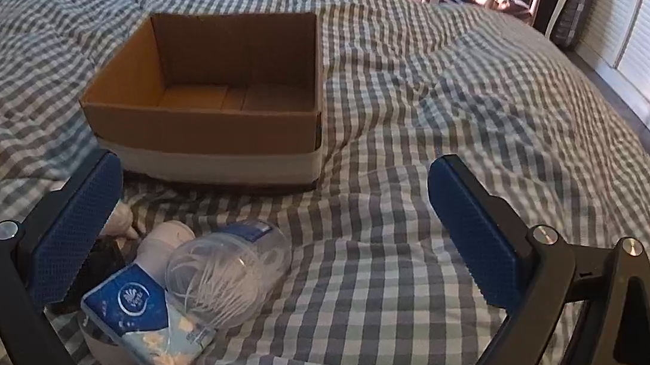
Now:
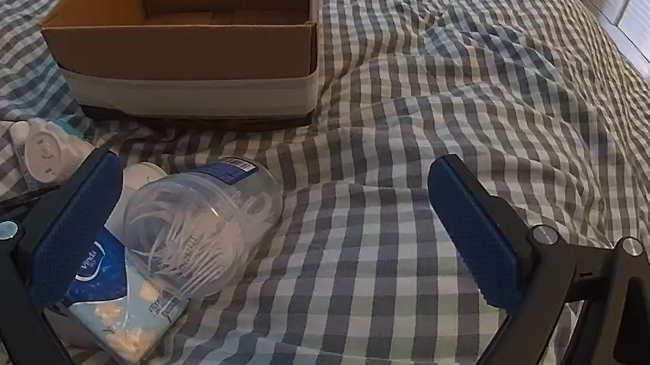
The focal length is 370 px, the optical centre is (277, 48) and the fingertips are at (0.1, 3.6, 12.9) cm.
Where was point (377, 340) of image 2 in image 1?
[365, 357]
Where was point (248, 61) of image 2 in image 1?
[264, 141]
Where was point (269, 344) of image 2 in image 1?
[283, 361]
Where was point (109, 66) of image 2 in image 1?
[142, 139]
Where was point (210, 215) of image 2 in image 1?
[235, 264]
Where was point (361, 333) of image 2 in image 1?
[354, 352]
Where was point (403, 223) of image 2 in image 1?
[389, 271]
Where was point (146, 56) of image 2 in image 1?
[176, 134]
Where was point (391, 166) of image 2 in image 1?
[382, 226]
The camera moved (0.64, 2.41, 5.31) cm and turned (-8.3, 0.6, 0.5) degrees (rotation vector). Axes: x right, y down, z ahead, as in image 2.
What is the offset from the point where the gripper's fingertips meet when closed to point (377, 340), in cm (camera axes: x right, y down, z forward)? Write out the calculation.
Match in image 1: (365, 357)
Lens distortion: too large to triangulate
Depth by eye ≈ 11.1 cm
Right of the camera ≈ 4.1 cm
Down from the camera ≈ 11.9 cm
Offset = (right, down, depth) − fingertips = (4.1, 11.9, 11.1) − (0.1, 3.6, 12.9) = (4.0, 8.3, -1.8) cm
Between the fingers? no
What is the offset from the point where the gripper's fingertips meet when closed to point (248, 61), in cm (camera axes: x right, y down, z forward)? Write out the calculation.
Match in image 1: (264, 141)
Lens distortion: too large to triangulate
Depth by eye ≈ 26.0 cm
Right of the camera = (x − centre x) × depth ÷ focal length = (248 − 277) × 26.0 ÷ 370 = -2.0 cm
Down from the camera = (y − centre y) × depth ÷ focal length = (61 − 48) × 26.0 ÷ 370 = 0.9 cm
Offset = (right, down, depth) − fingertips = (-2.0, 0.9, 26.0) − (0.1, 3.6, 12.9) = (-2.1, -2.7, 13.1) cm
Between the fingers? no
